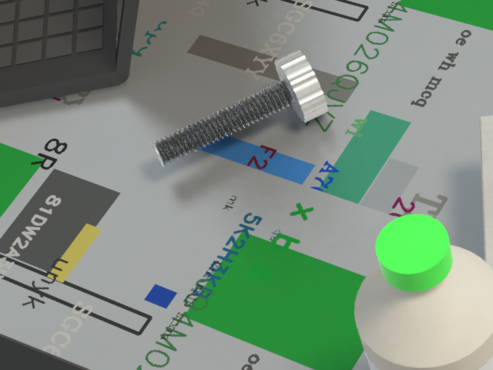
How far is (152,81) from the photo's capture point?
96.3cm

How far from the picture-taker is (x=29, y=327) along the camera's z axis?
87.1cm

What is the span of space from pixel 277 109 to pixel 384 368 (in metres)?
0.245

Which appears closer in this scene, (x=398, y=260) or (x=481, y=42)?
(x=398, y=260)

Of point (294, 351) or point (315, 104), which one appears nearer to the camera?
point (294, 351)

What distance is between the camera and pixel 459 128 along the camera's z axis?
88.7cm

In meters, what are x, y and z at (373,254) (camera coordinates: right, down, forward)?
(0.066, 0.036, 0.848)

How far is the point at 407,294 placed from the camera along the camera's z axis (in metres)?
0.672

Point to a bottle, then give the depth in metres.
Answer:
(425, 301), 0.671 metres

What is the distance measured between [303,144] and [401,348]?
0.244m

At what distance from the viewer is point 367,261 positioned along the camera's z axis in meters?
0.846

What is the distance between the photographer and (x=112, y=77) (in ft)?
3.147

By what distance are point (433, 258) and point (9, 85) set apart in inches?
15.36

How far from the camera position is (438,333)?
0.675 m

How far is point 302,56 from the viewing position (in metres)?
0.894

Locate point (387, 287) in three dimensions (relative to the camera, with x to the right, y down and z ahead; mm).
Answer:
(58, 43, 679)

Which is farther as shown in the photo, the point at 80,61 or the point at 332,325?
the point at 80,61

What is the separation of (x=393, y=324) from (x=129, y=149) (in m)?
0.295
